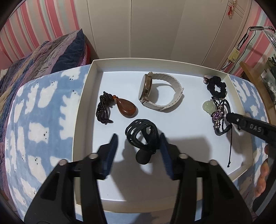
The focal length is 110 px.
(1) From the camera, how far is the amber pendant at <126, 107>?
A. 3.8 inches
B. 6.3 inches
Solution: B
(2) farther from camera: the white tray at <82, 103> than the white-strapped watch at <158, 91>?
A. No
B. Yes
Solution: A
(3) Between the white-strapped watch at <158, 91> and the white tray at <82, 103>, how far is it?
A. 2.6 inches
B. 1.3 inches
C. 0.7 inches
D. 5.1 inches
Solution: D
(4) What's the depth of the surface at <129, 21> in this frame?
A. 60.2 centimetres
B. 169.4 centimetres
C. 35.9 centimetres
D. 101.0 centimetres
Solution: A
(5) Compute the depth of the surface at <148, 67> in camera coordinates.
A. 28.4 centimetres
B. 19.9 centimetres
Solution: B
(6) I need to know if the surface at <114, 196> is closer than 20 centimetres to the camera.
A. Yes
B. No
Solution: A
